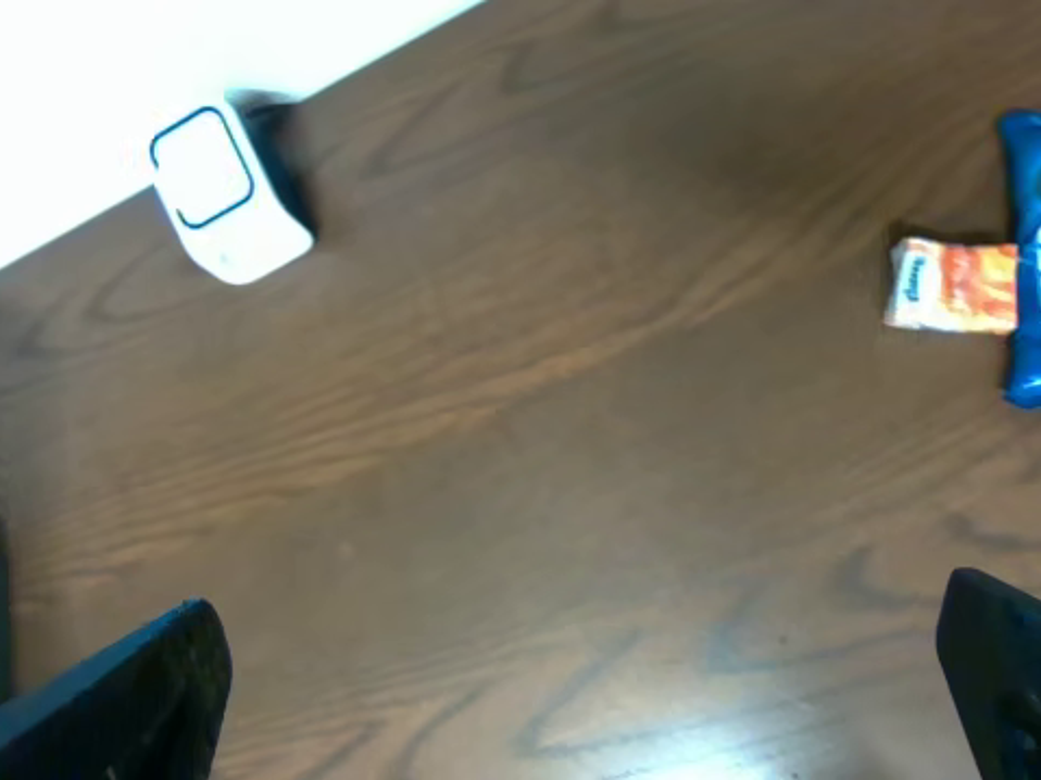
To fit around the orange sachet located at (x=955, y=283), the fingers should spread 7.1 cm.
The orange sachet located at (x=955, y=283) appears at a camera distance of 43.6 cm.
